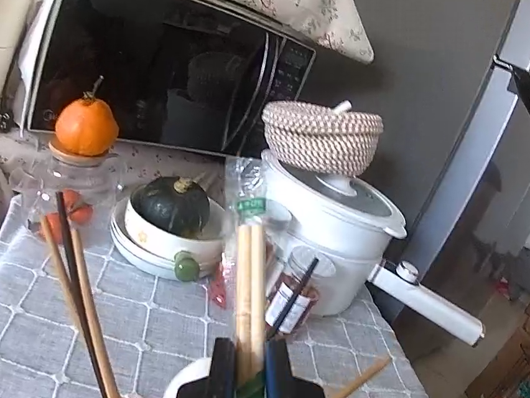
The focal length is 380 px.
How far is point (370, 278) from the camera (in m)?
0.56
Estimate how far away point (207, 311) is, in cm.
48.9
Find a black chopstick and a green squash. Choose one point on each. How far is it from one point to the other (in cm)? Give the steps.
Black chopstick: at (291, 307), depth ~ 45.5 cm
Green squash: at (173, 203), depth ~ 49.2 cm
Gap across the image ~ 19.8 cm
Depth gap = 49.2 - 45.5 = 3.7 cm
Distance = sqrt(gap across the image**2 + depth gap**2) = sqrt(19.8**2 + 3.7**2) = 20.1 cm
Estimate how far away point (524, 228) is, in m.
1.02
